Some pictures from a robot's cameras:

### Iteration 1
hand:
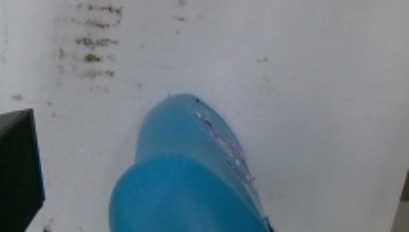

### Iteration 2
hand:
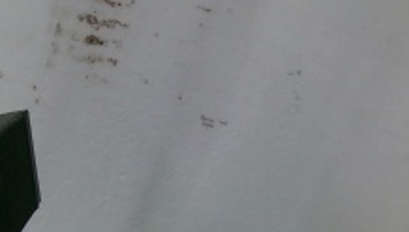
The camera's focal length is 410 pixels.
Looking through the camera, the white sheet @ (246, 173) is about 24.6 cm away.
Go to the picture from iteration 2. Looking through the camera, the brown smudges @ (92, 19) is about 22.8 cm away.
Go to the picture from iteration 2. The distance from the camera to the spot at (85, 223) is 24.8 cm.
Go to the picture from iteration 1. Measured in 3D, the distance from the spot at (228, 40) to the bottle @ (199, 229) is 17.3 cm.
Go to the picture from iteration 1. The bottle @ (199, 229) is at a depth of 12.8 cm.
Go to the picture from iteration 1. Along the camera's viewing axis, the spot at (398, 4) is 27.6 cm out.
